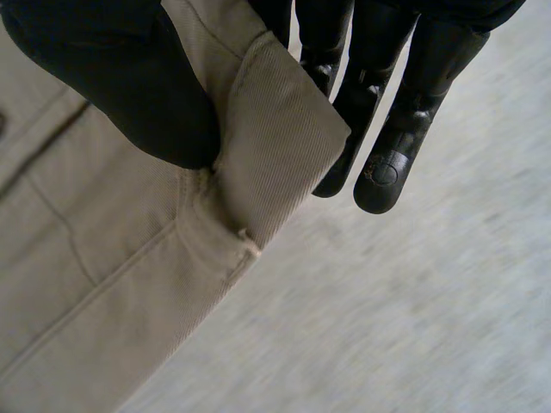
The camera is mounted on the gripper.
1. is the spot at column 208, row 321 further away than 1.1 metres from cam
no
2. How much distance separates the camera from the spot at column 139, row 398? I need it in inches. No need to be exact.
roughly 18 inches
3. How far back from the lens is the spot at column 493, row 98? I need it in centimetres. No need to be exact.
roughly 71 centimetres
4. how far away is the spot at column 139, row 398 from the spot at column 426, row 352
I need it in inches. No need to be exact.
roughly 17 inches
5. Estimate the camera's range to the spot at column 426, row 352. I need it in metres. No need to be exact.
roughly 0.54 metres
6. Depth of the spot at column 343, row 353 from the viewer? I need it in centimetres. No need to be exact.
roughly 52 centimetres
